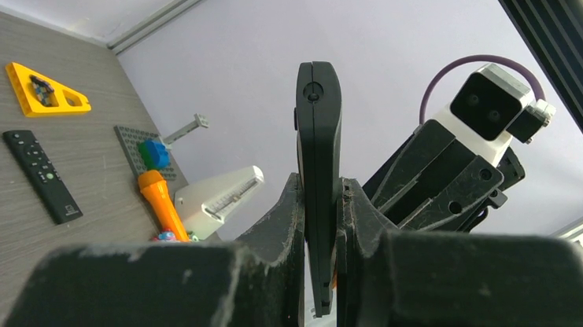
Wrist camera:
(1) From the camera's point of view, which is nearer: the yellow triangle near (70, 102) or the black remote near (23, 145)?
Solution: The black remote, it seems.
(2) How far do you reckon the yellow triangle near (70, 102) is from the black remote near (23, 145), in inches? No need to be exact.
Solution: I get 6 inches.
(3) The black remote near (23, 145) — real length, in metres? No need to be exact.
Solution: Roughly 0.15 metres.
